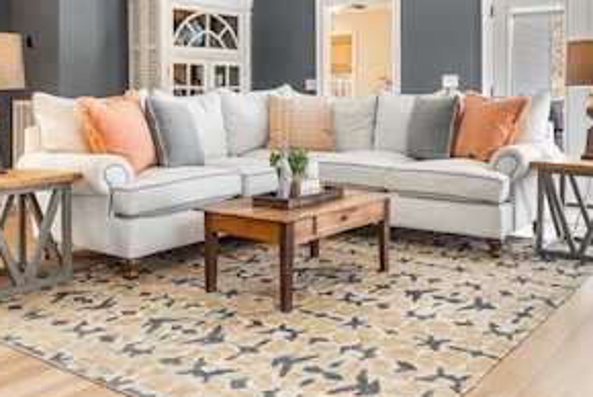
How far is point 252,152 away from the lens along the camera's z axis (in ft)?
16.9

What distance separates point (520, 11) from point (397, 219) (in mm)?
2578

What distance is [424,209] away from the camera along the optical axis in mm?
4144

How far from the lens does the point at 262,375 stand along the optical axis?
2.46 meters

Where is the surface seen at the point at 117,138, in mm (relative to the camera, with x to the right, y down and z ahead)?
(-1061, -380, 4007)

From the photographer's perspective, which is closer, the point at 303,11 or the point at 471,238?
the point at 471,238

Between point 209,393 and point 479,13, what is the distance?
4.59m

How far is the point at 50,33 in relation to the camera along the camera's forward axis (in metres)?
5.78

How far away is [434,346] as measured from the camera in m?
2.64

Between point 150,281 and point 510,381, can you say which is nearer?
point 510,381

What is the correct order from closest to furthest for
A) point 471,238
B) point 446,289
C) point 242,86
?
point 446,289 → point 471,238 → point 242,86

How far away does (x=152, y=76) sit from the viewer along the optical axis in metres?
6.05

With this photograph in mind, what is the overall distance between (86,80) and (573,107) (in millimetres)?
4335

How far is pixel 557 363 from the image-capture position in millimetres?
2450

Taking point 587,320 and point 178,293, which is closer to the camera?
point 587,320

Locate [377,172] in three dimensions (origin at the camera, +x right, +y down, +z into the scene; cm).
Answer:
(56, -18, 440)

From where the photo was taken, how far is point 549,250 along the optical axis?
3.89 meters

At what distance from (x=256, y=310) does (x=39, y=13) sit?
405 cm

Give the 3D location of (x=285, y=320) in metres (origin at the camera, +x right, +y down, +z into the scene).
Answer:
(-0.04, 0.53, 2.99)

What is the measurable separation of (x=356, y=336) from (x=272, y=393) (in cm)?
57

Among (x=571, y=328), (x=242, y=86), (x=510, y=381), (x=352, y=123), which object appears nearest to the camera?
(x=510, y=381)

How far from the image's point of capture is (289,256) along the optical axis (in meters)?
3.05

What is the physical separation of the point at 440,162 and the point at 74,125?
2.32 meters
